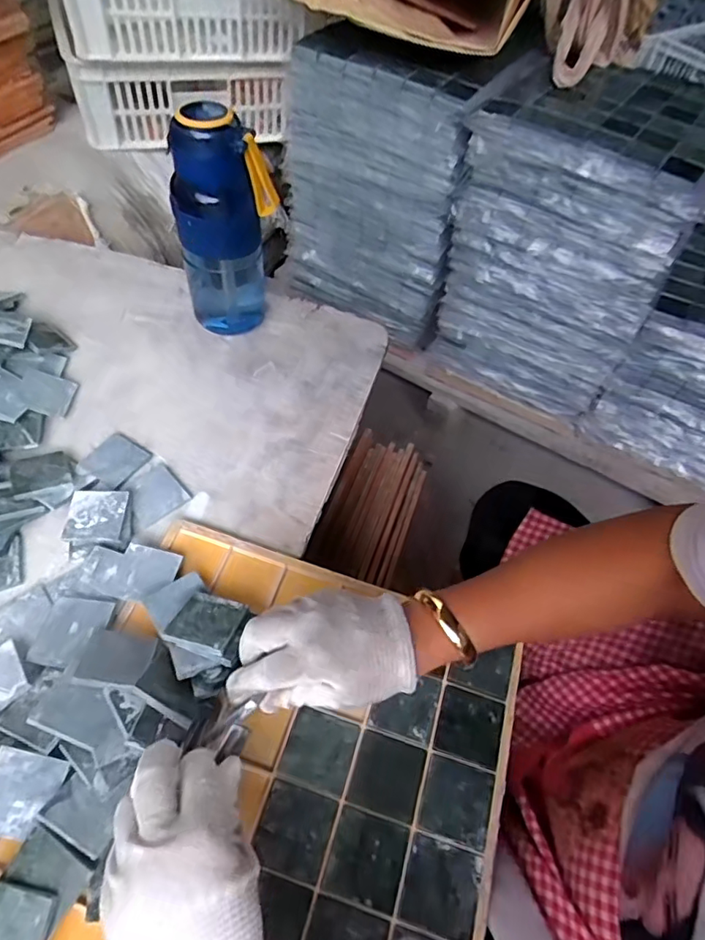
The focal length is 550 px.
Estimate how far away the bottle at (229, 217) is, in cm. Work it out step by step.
Edge pixels: (200, 100), (252, 330)
True size ≈ 24.6 cm
Size in pixels = √((252 − 200)² + (330 − 100)²) = 236 px
Depth = focal length × true size / size in pixels = 550 × 24.6 / 236 = 57.3 cm
